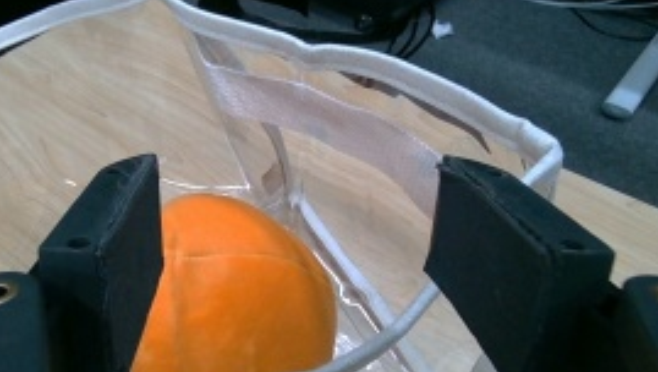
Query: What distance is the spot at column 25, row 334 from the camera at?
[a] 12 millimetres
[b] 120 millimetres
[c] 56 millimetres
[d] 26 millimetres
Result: [c]
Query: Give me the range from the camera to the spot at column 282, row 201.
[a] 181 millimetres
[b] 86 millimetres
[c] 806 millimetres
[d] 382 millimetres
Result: [d]
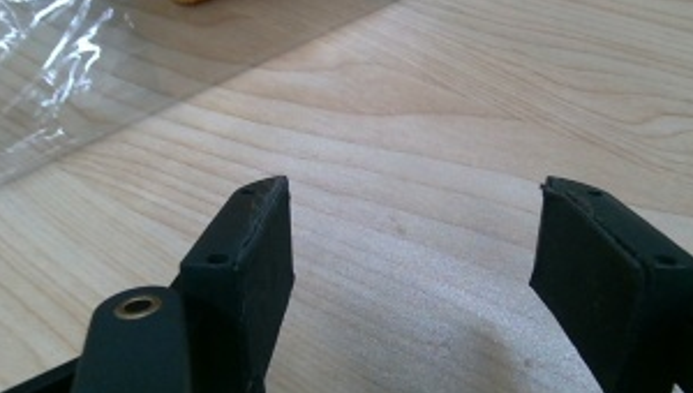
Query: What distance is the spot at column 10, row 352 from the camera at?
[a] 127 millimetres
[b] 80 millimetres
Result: [a]
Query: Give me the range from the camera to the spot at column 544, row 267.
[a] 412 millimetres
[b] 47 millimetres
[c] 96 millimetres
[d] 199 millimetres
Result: [c]
